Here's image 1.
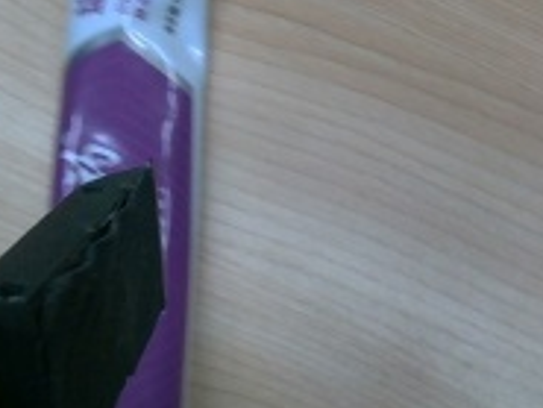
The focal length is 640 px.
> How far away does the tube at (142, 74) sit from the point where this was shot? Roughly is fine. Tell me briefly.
It's roughly 17 centimetres from the lens.
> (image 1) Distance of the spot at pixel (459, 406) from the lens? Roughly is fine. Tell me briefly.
Depth: 16 centimetres.
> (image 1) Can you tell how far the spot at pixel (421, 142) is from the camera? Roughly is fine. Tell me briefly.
I'd estimate 18 centimetres.
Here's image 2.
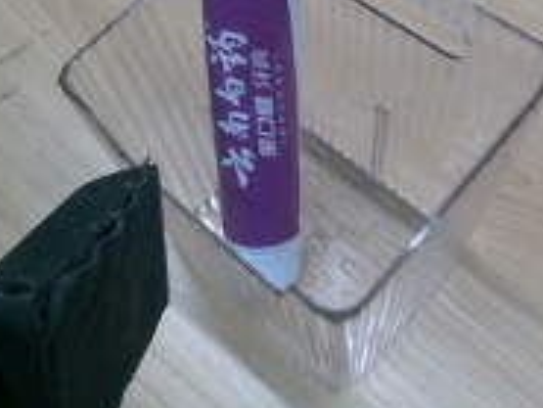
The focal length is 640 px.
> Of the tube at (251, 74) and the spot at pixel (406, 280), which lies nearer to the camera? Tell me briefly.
The spot at pixel (406, 280) is closer to the camera.
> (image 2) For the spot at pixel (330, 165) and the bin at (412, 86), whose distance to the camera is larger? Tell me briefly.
The spot at pixel (330, 165), I'd say.
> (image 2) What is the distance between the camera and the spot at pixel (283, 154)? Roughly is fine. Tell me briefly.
About 21 centimetres.
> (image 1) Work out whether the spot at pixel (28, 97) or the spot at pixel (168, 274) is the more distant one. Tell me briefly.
The spot at pixel (28, 97).
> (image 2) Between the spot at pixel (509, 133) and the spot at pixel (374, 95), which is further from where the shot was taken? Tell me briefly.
The spot at pixel (374, 95) is further away.
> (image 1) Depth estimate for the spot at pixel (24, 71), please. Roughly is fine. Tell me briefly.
Approximately 19 centimetres.
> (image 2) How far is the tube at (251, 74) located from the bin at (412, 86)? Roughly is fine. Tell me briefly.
About 6 centimetres, straight-line.
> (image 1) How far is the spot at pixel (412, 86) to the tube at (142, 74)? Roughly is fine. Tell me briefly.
Approximately 8 centimetres.
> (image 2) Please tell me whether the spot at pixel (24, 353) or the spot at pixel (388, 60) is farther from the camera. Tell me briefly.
The spot at pixel (388, 60), I'd say.
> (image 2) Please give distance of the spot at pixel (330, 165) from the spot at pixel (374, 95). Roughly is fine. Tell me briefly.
About 6 centimetres.
